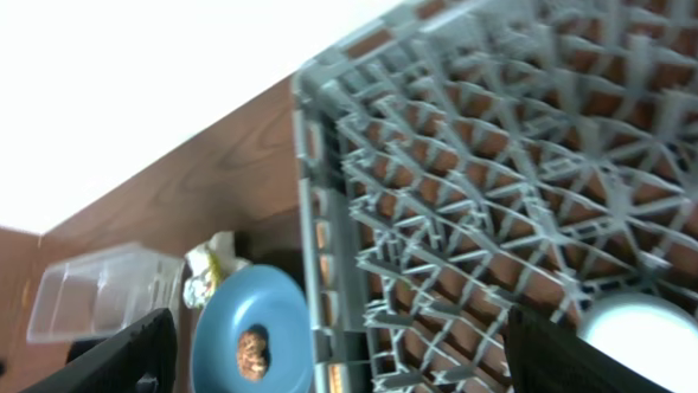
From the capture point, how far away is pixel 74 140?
0.722 meters

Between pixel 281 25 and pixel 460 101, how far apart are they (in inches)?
11.77

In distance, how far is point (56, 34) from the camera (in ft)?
1.741

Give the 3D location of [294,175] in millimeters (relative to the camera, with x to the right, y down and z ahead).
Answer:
(-81, -31, 574)

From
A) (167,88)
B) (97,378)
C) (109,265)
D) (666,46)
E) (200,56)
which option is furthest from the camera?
(109,265)

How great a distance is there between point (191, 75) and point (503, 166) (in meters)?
0.506

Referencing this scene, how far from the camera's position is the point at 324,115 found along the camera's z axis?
512mm

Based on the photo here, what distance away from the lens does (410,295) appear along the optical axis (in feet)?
1.347

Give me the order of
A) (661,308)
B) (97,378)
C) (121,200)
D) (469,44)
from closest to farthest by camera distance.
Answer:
(97,378)
(661,308)
(469,44)
(121,200)

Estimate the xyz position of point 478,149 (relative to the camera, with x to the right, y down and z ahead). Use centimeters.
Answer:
(14.0, -5.1, 41.8)

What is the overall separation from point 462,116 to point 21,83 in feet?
2.183

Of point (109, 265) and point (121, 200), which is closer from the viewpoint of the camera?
point (109, 265)

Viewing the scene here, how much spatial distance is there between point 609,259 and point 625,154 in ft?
0.313

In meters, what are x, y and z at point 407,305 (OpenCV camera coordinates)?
(0.062, 0.117, 0.410)

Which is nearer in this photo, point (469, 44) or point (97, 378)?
point (97, 378)

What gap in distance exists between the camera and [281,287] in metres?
0.485

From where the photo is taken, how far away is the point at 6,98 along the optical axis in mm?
616

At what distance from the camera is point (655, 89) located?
34.4 cm

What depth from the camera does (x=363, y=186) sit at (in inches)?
19.17

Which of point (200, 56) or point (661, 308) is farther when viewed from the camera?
point (200, 56)

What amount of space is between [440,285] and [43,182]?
34.78 inches

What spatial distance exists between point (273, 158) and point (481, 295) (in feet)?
1.243

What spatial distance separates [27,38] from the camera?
528 millimetres
